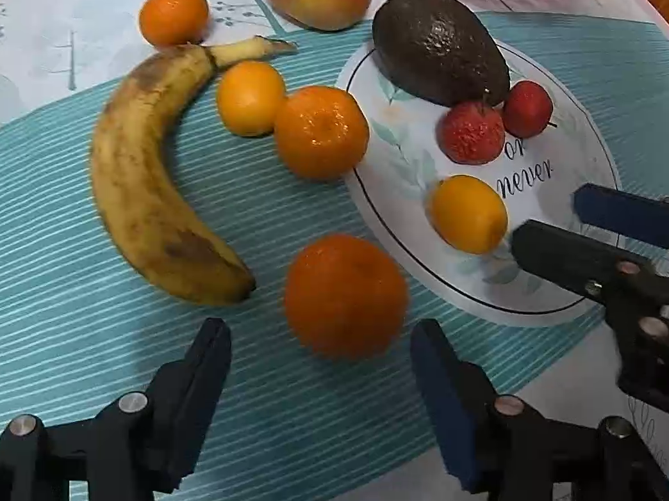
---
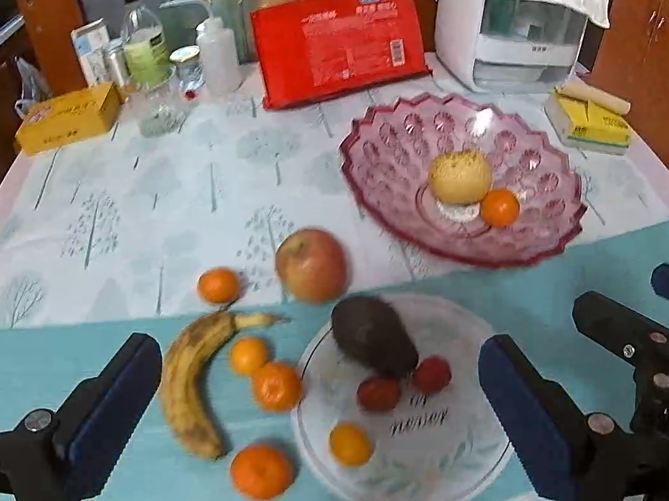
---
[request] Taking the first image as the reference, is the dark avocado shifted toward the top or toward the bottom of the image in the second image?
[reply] toward the bottom
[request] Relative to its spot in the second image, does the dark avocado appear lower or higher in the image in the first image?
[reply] higher
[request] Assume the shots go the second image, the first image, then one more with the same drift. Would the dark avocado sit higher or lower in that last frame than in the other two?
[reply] higher
